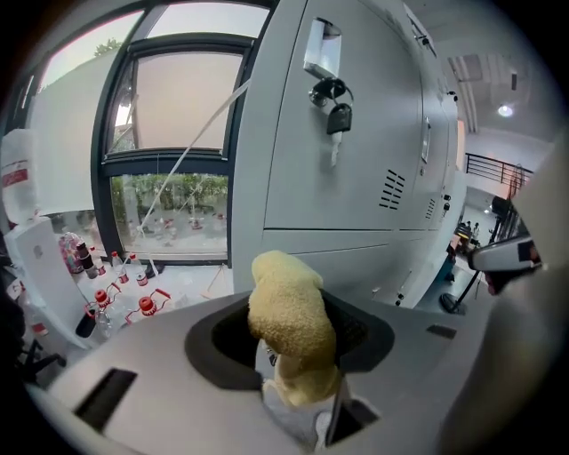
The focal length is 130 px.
Between the keyed locker door at [347, 134] and the cloth at [289, 324], the one more in the foreground is the cloth.
Between pixel [190, 275] and pixel [216, 232], the one more in the foreground is pixel [190, 275].
Between pixel [170, 275] and pixel [332, 199], the one more in the foreground is pixel [332, 199].
Between pixel [168, 285] and pixel [390, 186], the one more in the foreground is pixel [390, 186].
